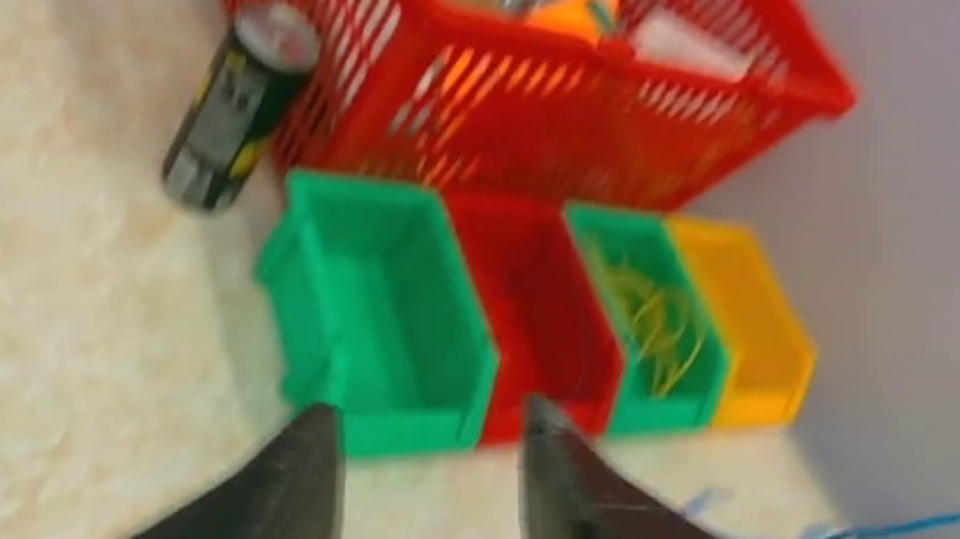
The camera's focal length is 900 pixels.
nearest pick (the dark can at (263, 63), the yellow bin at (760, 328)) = dark can
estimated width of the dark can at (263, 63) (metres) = 0.050
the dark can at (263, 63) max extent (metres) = 0.151
